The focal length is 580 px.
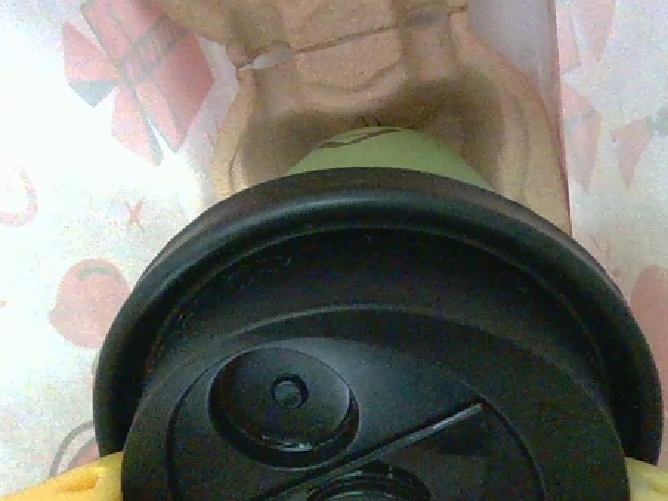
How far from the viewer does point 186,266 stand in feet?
0.247

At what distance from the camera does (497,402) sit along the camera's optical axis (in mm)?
65

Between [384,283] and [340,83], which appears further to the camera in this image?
[340,83]

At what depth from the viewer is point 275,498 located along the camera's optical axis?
0.249 feet

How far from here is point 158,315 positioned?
3.12 inches

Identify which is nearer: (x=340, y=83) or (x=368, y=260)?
(x=368, y=260)

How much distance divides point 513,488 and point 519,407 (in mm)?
14

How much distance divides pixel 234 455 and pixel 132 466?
1.4 cm

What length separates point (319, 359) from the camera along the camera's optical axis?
6.9 centimetres

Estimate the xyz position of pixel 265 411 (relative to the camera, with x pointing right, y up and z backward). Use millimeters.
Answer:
(-9, -21, -75)

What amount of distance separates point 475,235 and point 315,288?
22 mm

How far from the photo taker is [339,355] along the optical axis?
0.068 metres

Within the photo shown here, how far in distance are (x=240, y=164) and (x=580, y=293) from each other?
0.411ft

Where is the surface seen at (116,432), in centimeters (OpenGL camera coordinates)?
(-3.3, -2.8, -8.9)

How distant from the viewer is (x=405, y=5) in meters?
0.164

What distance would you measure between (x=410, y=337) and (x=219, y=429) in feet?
0.095

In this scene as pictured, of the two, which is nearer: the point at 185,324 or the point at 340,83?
the point at 185,324

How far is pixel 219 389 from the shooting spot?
74mm

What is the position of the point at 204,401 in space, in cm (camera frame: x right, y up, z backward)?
(-1.6, -1.9, -7.3)

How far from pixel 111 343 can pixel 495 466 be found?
0.054 m

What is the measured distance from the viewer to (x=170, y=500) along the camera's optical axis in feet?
0.251
